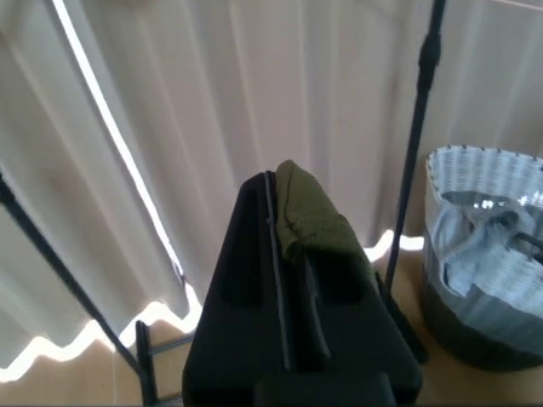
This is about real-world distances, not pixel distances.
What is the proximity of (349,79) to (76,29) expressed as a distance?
21.48 inches

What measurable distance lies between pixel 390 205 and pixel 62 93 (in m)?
0.911

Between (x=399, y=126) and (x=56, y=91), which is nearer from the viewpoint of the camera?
(x=56, y=91)

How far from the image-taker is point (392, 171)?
3.604ft

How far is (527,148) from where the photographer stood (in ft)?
3.974

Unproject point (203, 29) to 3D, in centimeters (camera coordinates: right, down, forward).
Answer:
(-11.9, -30.1, 68.0)

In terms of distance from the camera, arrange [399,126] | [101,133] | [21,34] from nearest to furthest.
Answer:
[21,34]
[101,133]
[399,126]

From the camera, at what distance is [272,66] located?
787 millimetres

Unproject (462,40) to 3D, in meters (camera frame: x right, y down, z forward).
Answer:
(0.409, -0.352, 0.880)

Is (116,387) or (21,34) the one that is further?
(116,387)

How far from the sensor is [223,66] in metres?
0.757

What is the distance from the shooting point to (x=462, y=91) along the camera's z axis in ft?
3.203

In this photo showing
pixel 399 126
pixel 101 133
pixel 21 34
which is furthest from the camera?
pixel 399 126

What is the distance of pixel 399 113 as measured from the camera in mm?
960

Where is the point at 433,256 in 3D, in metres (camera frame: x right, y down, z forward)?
(0.400, 0.131, 1.017)

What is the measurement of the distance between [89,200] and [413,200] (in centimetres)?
86.7

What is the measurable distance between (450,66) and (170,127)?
0.637m

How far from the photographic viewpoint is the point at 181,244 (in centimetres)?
102.0

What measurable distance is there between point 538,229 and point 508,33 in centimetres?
49.7

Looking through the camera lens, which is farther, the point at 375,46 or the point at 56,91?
the point at 375,46

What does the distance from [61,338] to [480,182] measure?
1.262 meters

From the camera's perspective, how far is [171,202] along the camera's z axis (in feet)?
3.024

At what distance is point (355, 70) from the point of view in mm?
864
